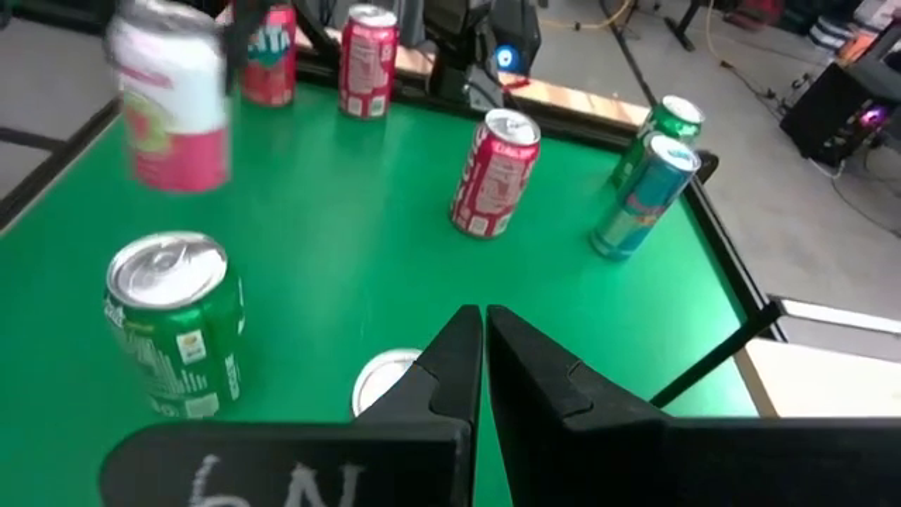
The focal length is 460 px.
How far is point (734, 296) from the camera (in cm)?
53.0
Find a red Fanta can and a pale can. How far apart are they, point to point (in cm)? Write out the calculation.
Red Fanta can: pixel (370, 28), depth ~ 50.7 cm
Pale can: pixel (164, 51), depth ~ 26.7 cm
Difference across the image ~ 15.3 cm
Depth difference = 50.7 - 26.7 = 24.0 cm
Total distance = sqrt(difference across the image**2 + depth difference**2) = sqrt(15.3**2 + 24.0**2) = 28.5 cm
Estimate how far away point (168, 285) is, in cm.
23.3
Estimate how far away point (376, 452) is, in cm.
3.4
